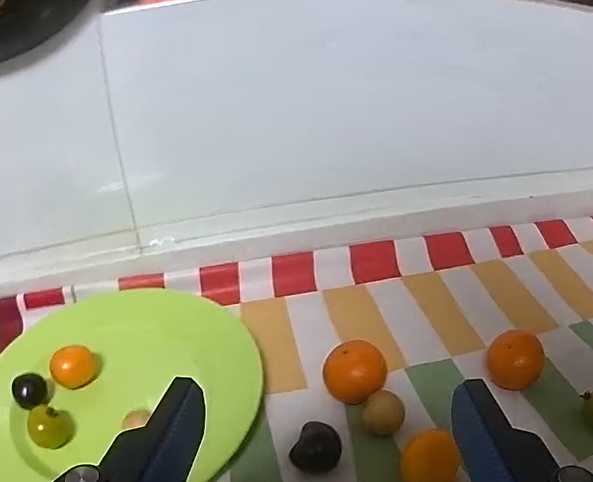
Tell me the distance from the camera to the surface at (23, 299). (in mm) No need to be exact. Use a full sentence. Looking through the camera, the surface at (23, 299) is about 372 mm away.
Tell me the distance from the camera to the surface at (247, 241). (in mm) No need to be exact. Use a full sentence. Looking through the camera, the surface at (247, 241) is about 405 mm away.
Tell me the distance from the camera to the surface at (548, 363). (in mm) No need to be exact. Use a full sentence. Looking through the camera, the surface at (548, 363) is about 297 mm away.
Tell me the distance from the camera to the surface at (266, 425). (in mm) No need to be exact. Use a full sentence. Looking through the camera, the surface at (266, 425) is about 276 mm away.
